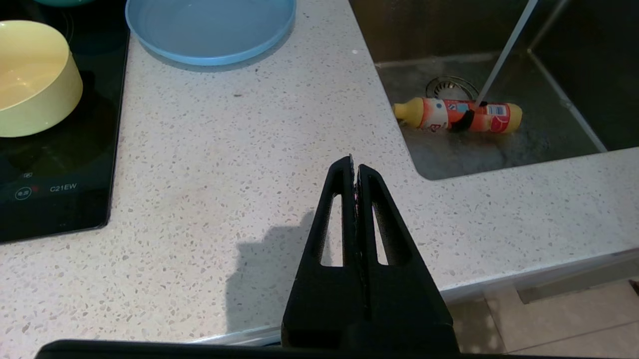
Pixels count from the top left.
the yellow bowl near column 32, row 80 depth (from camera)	33.2 cm
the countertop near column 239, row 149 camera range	30.9 cm
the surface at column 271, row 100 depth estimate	34.2 cm
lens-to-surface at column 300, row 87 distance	35.6 cm
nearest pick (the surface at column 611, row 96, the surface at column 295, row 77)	the surface at column 295, row 77
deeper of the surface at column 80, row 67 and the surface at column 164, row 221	the surface at column 80, row 67
